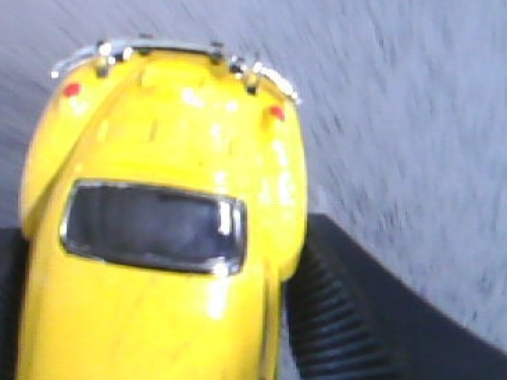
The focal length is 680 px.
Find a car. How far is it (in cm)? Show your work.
Pixel: (163, 196)
Opposite edges: (29, 243), (299, 251)
Apparent size = √((299 − 29)² + (251 − 243)²) = 270 px
Physical size ≈ 3.9 cm
Distance from the camera = focal length × physical size / apparent size = 680 × 3.9 / 270 = 9.8 cm
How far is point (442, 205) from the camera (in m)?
0.234
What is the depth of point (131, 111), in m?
0.099
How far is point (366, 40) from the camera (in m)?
0.242
